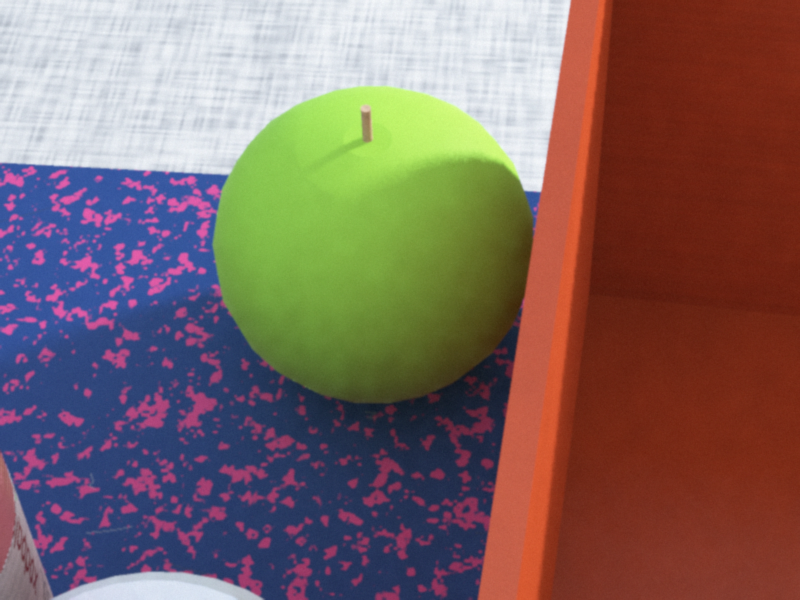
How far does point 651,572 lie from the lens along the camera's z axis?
16.72 inches

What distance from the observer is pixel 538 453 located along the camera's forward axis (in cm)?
25.3

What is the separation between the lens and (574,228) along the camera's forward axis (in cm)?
30.5

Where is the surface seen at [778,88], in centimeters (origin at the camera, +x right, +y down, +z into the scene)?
(8.9, -5.0, 41.4)

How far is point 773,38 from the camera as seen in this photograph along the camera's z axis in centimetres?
40.3

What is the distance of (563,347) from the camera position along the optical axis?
1.030 ft

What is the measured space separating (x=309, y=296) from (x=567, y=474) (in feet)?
0.274

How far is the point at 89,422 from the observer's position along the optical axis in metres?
0.463

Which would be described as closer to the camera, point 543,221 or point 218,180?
point 543,221

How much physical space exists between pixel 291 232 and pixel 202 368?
2.91 inches

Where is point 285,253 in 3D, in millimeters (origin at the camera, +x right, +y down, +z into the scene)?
(-27, -11, 415)

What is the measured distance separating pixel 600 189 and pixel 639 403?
5.7 cm

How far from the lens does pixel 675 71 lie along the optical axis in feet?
1.362

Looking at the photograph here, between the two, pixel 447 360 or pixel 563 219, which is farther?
pixel 447 360

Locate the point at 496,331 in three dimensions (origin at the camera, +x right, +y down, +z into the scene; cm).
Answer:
(2.4, 0.8, 43.4)

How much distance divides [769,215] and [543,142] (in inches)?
39.30

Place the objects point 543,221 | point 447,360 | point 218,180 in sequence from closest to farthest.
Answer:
point 543,221 → point 447,360 → point 218,180

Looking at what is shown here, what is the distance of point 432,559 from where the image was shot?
43.3 cm

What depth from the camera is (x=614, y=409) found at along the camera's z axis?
0.456 m

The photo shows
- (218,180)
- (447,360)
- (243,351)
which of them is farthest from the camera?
(218,180)

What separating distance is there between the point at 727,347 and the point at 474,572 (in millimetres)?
96

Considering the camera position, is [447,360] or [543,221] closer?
[543,221]
